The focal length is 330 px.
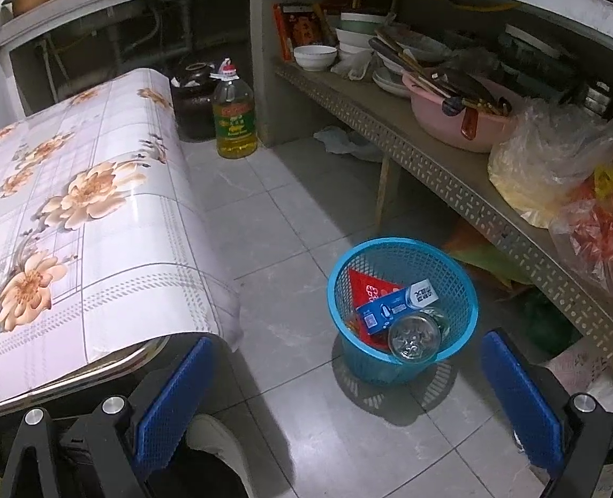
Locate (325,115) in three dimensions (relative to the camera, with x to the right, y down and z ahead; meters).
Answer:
(0.068, -0.530, 1.236)

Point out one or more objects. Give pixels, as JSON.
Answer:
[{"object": "blue mesh wastebasket", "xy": [401, 309]}]

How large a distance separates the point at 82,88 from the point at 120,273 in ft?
5.368

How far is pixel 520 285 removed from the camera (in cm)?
60.0

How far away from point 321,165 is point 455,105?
2.541 feet

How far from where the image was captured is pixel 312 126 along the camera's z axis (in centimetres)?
124.8

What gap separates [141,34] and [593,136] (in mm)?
1596

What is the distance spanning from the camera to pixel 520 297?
69.5cm

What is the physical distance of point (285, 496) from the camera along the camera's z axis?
1.534ft

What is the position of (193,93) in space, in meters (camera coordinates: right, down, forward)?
(-0.454, -0.596, 1.131)

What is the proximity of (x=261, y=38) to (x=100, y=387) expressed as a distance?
107.6 centimetres

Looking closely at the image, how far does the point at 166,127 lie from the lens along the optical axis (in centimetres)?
44.6

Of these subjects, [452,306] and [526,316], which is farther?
[526,316]

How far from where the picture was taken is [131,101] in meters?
0.468

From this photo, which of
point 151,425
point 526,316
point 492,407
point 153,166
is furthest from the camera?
point 526,316

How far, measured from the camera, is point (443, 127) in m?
0.515

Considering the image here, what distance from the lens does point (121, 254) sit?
222 mm

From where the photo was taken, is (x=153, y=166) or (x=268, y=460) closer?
(x=153, y=166)
